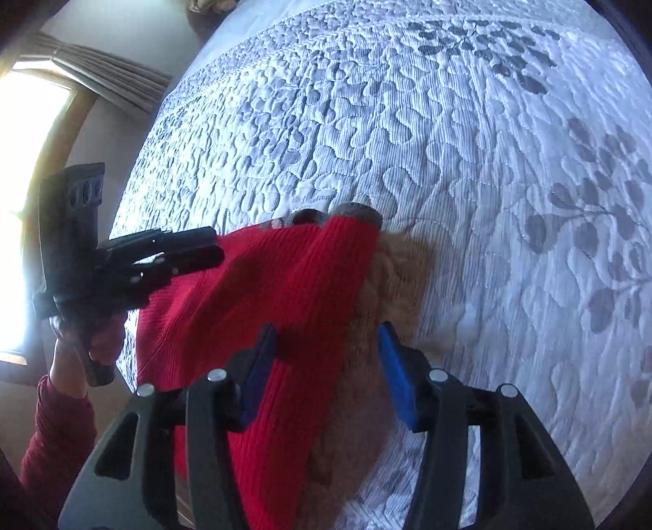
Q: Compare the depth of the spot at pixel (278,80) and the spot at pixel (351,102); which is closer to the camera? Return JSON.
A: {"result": "spot at pixel (351,102)"}
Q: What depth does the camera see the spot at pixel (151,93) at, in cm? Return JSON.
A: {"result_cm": 74.2}
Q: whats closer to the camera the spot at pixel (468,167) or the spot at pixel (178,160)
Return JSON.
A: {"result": "spot at pixel (468,167)"}
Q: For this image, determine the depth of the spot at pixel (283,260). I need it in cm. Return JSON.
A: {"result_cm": 16.5}
